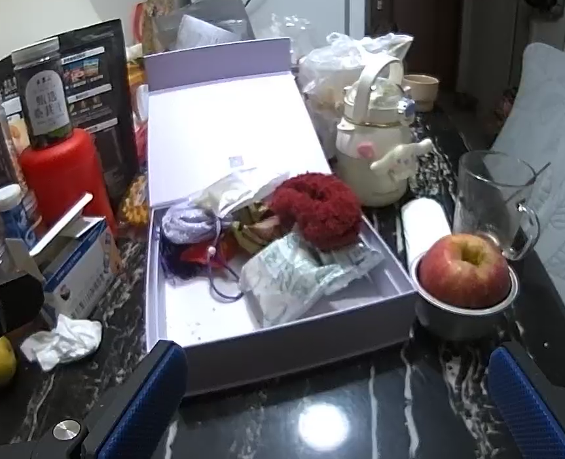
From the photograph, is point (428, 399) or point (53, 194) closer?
point (428, 399)

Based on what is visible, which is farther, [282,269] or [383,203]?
[383,203]

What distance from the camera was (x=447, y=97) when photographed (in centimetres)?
345.7

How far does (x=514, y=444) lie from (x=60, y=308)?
1.368ft

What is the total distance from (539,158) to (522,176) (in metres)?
0.490

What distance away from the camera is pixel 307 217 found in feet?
1.211

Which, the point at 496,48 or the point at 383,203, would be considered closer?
the point at 383,203

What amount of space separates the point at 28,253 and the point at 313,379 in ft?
0.906

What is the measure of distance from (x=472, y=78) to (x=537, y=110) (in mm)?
3005

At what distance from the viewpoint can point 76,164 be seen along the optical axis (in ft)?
1.355

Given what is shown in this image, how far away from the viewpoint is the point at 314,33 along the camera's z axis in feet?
2.755

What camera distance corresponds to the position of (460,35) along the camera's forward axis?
329.3 cm

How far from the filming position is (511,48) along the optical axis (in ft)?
8.311

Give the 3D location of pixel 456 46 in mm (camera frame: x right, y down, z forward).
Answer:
(1641, -1800, 3364)

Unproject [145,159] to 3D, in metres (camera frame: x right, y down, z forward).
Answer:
(-0.204, -0.102, 0.567)

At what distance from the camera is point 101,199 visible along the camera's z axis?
1.513ft

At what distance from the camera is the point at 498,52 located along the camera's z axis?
274.9 centimetres

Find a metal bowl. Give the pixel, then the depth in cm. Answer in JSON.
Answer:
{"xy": [461, 315], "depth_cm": 29.0}
